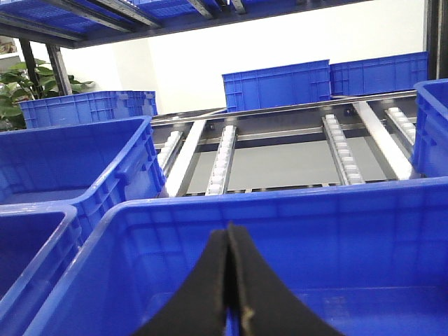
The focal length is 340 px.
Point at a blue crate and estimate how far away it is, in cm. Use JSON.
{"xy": [302, 83], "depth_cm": 141.3}
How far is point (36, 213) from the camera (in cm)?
47.3
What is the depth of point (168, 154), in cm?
97.4
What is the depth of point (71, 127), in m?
0.78
